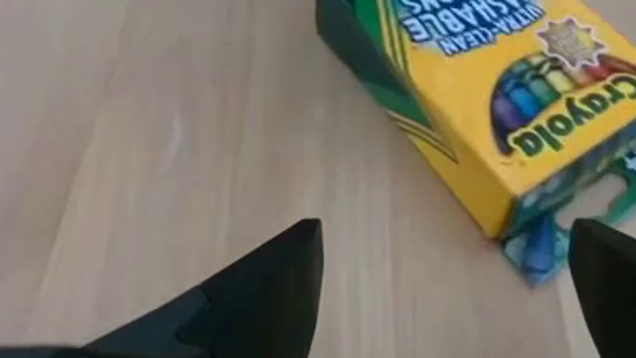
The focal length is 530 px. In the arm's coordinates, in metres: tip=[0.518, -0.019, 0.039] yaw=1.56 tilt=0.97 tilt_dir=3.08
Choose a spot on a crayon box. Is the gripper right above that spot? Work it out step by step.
Crayon box: pixel (517, 89)
Where the gripper would land: (423, 304)
Error right in the image ≈ 0.025 m
Error up in the image ≈ 0.053 m
Image right, in the arm's axes = (cos(yaw), sin(yaw)) = (cos(1.56), sin(1.56)) = (0.011, 1.000)
Image up, in the arm's axes = (-sin(yaw), cos(yaw)) = (-1.000, 0.011)
Move = error right × image right + error up × image up = 0.025 × (0.011, 1.000) + 0.053 × (-1.000, 0.011) = (-0.053, 0.026) m
Target = tip + move = (0.518, -0.019) + (-0.053, 0.026) = (0.465, 0.007) m
Distance to move = √((-0.053)² + 0.026²) = 0.059 m
Lined up (within 0.02 m)? 0.059 ≥ 0.02, so no
